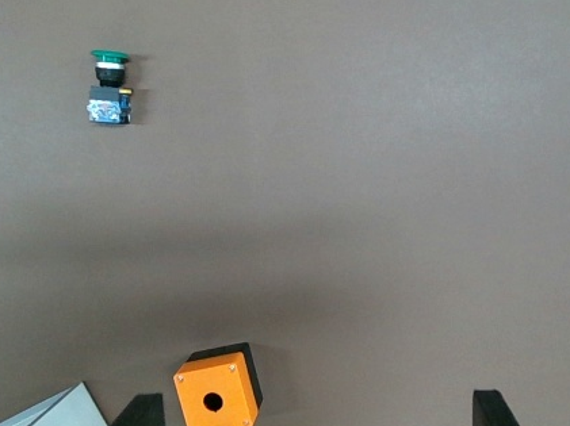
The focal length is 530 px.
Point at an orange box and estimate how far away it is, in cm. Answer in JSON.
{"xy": [220, 394], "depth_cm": 56.8}
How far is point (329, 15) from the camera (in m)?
0.577
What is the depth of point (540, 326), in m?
0.616
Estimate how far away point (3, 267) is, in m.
0.622
